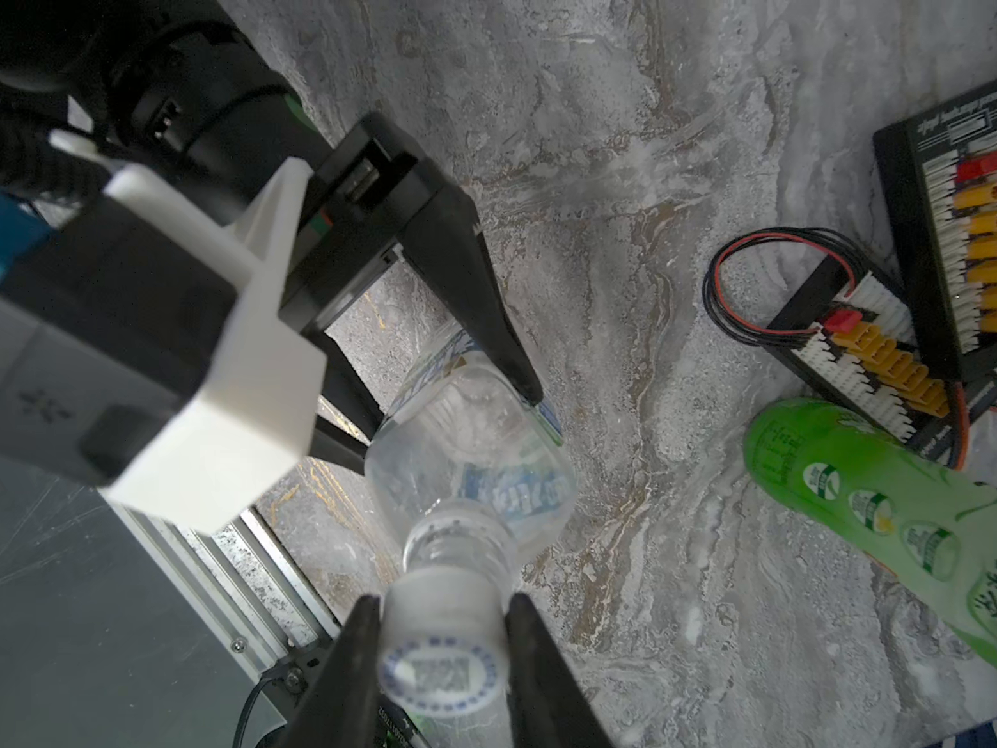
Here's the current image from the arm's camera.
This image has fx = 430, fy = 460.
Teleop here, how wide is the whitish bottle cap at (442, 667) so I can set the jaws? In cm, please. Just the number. 2.4
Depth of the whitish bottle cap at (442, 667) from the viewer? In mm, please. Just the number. 78
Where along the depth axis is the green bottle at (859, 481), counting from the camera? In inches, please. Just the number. 8.6
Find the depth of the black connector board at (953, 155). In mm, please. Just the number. 232
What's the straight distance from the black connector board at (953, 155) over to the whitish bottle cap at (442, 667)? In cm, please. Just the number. 35.4
